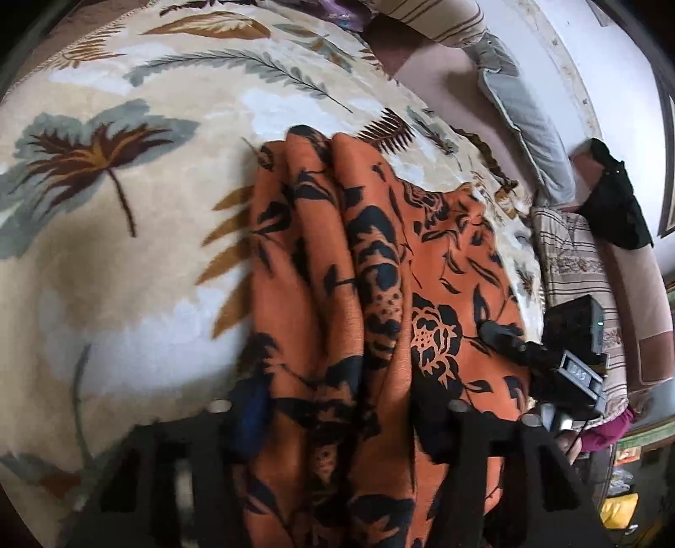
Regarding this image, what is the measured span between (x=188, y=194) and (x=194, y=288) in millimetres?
53

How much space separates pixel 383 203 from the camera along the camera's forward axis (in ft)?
0.377

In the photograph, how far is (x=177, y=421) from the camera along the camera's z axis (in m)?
0.064

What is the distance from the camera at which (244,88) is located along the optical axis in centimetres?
16.2

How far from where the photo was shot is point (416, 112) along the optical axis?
1.280 feet

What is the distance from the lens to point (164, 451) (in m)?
0.054

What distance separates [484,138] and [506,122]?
8.2cm

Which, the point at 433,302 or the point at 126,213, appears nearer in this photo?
the point at 126,213

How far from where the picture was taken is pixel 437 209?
0.197 metres

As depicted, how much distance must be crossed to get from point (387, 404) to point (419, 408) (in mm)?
12

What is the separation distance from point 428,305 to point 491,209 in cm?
44.9

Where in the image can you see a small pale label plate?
(578, 373)

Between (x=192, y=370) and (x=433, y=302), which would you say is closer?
(x=192, y=370)

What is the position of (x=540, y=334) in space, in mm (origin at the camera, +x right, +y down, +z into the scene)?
(495, 108, 478)

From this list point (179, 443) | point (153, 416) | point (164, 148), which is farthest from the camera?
point (164, 148)

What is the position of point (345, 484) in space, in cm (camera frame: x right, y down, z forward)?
(0.3, 7.1, 7.4)

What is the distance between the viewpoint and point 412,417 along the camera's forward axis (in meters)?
0.082

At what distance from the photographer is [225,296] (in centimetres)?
11.3
